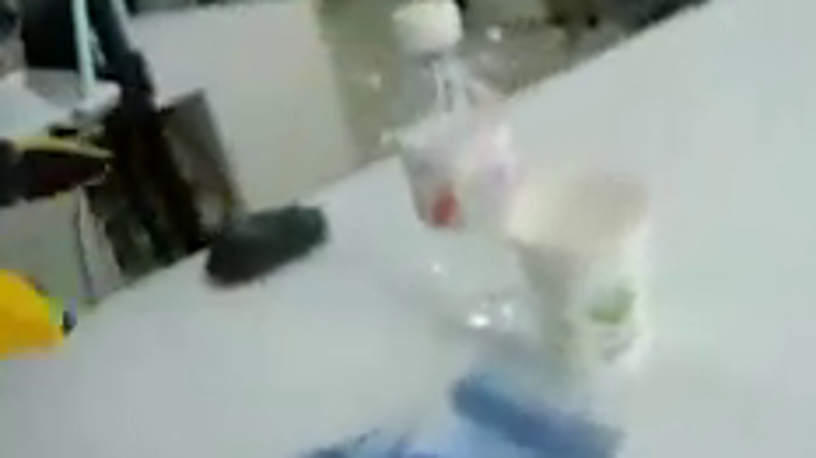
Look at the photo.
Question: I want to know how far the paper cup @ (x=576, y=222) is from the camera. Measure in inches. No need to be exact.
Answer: It's 13 in away.

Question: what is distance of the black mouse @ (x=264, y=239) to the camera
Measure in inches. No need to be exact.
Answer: Close to 22 in.

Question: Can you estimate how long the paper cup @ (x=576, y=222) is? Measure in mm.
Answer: About 94 mm.

